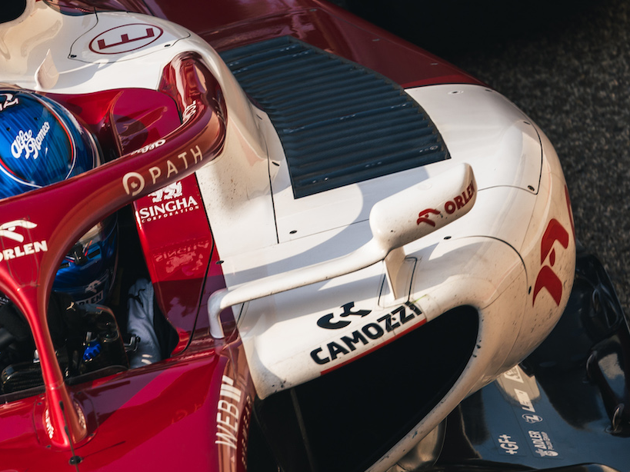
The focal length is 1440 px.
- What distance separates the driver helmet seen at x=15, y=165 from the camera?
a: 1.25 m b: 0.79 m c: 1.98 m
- c
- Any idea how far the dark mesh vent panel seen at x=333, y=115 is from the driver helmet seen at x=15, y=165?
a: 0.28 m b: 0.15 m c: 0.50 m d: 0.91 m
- c
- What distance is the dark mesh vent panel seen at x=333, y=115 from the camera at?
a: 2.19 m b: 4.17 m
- a
